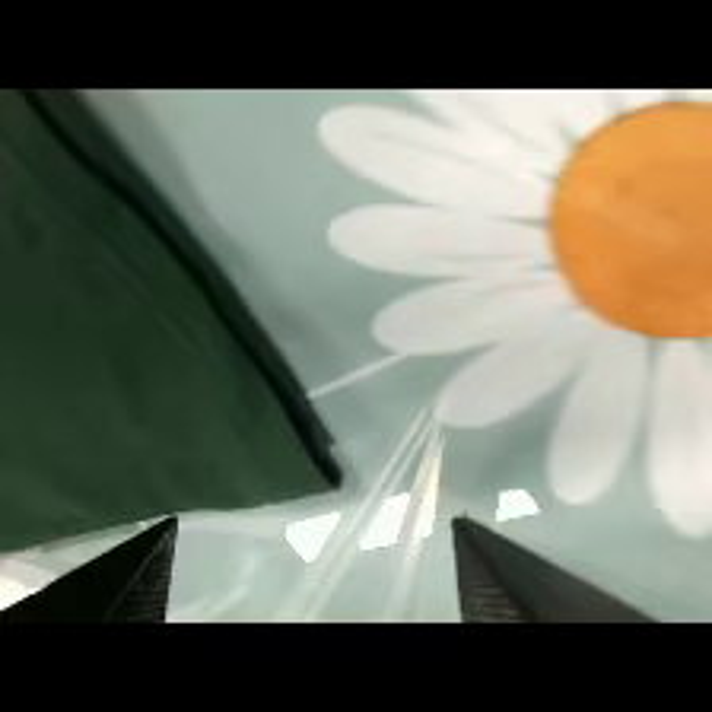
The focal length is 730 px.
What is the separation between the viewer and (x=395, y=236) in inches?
6.46

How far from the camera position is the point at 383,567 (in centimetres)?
23.6

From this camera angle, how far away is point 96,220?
207 millimetres

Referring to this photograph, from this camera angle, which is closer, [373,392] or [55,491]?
[373,392]

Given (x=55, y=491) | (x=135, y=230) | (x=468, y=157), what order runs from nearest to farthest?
(x=468, y=157) < (x=135, y=230) < (x=55, y=491)

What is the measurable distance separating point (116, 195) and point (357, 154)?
0.074m

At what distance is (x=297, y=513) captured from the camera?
240 mm

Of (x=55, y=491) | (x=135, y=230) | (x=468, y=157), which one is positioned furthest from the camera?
(x=55, y=491)

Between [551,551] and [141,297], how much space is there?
137mm

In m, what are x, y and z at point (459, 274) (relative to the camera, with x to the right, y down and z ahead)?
(0.034, -0.027, 0.163)

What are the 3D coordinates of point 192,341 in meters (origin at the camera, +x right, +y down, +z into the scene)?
(-0.035, -0.016, 0.216)

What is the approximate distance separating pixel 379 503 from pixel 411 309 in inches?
2.74

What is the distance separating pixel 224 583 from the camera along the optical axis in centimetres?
28.8

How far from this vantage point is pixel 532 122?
0.138 m

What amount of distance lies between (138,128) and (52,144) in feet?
0.101

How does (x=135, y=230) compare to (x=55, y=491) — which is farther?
(x=55, y=491)

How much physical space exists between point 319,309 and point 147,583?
0.257 ft

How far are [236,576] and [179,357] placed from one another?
10.1 cm

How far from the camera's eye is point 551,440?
177 mm

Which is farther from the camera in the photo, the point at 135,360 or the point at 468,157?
the point at 135,360

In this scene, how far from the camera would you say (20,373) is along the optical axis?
26.6cm

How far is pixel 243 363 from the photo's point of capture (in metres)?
0.211

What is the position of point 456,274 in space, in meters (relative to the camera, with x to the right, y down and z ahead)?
(0.033, -0.027, 0.163)
